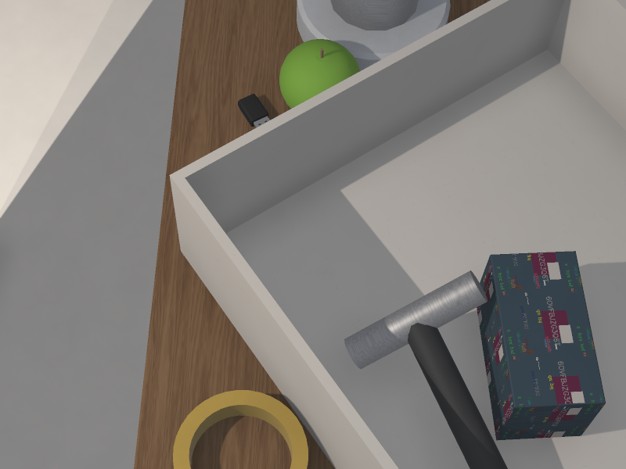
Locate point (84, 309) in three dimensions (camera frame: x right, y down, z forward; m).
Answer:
(-0.343, 0.112, 1.692)

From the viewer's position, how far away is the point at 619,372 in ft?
2.934

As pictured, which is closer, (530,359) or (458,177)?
(530,359)

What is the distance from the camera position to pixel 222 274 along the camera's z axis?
84.7cm

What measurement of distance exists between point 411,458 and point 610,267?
0.786 feet

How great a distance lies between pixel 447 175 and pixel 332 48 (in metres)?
0.147

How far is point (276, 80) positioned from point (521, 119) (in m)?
0.223

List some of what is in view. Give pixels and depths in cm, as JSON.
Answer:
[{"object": "plug", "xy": [253, 110], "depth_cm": 99.4}, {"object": "box", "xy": [538, 346], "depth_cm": 82.2}]

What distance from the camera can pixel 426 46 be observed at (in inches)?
35.38

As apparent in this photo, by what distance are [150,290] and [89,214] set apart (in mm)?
167

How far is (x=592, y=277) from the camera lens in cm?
93.4

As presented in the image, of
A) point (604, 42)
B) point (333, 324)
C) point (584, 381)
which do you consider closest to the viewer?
point (584, 381)

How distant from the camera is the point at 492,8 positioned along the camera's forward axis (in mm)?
917

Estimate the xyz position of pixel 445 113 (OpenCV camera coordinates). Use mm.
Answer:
(119, -108, 1008)

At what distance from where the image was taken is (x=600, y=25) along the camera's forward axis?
96.0cm

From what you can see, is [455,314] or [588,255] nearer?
[455,314]

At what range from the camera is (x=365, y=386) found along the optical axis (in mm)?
881

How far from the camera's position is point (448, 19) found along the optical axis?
41.86 inches
